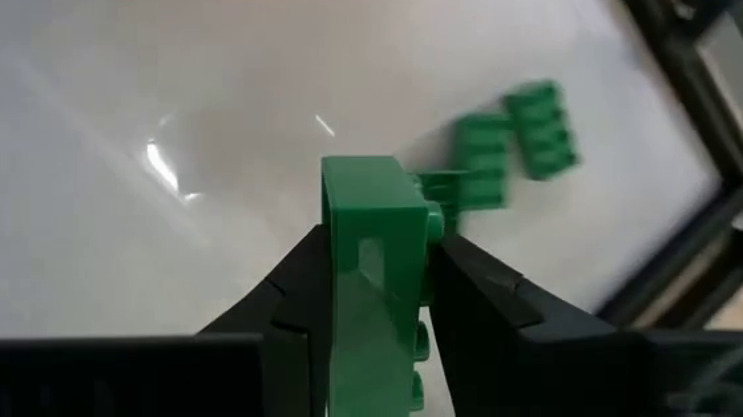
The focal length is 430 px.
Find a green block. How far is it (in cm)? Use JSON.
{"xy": [533, 102], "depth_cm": 27.7}
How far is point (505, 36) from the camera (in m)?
0.30
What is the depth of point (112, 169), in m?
0.26
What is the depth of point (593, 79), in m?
0.32
